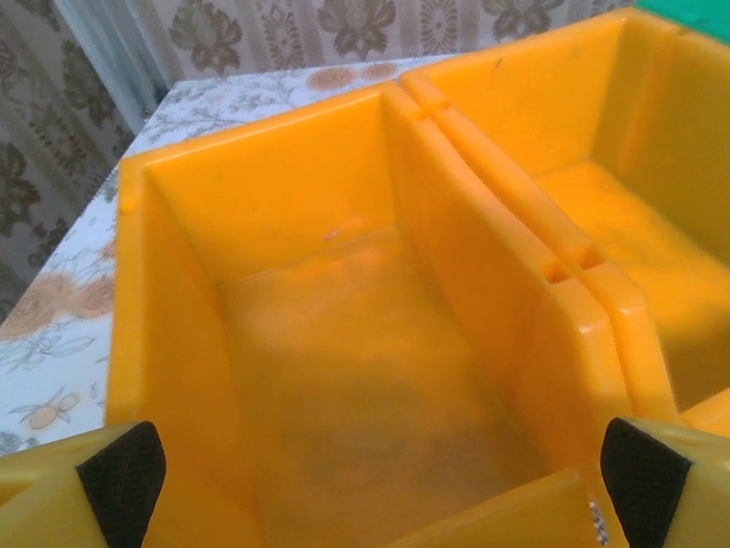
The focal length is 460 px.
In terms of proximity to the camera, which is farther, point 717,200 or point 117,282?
point 717,200

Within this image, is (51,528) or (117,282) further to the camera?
(117,282)

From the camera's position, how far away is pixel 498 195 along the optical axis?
0.141m

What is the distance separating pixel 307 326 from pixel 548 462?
0.115 metres

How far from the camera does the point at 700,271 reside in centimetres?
19.9

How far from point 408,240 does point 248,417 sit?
11.4cm

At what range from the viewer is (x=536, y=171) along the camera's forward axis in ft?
0.828

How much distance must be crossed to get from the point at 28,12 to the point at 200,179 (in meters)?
0.282

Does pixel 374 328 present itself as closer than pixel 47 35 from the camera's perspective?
Yes

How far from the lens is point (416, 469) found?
6.48 inches

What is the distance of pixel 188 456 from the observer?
126 millimetres

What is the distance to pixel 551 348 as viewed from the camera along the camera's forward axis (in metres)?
0.122

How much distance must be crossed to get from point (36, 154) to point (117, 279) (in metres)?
0.282

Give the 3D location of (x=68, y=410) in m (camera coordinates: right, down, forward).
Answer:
(-0.133, 0.061, 0.203)

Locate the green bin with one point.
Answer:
[695,4]

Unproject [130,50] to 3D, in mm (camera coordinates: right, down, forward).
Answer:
(-211, -200, 408)

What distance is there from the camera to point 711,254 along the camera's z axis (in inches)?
7.98

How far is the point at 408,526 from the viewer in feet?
0.501
